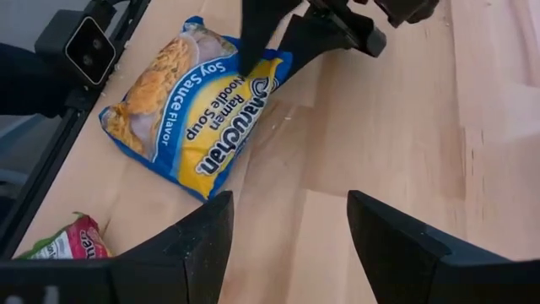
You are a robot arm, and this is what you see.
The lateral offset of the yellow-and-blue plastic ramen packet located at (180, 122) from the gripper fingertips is 7.5 cm left.
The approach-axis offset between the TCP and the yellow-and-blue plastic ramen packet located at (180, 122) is 10.1 cm.
